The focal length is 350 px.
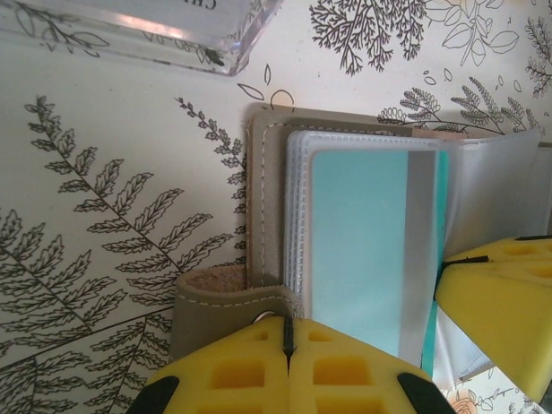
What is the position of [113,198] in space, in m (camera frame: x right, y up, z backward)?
(-0.036, 0.002, -0.078)

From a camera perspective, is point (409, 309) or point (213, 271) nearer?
point (213, 271)

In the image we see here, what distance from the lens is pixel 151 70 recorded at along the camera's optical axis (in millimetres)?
79

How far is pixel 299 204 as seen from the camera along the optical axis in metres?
0.092

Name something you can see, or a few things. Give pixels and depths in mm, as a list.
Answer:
- teal credit card (363,253): 104 mm

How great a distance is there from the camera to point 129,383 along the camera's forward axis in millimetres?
84

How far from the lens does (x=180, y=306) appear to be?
8.3cm

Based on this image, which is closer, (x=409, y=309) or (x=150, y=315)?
(x=150, y=315)

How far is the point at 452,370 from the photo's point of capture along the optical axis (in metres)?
0.145

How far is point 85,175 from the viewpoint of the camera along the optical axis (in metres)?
0.075

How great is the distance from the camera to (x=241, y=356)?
0.070 metres

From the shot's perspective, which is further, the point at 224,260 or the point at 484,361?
the point at 484,361

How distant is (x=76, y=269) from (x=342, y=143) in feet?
0.235

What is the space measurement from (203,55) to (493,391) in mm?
198

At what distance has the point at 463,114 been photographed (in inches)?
5.27

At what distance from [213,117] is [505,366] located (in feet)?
0.357

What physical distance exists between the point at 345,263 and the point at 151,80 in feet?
0.229

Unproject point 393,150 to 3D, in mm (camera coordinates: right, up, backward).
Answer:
(36, 17, -105)
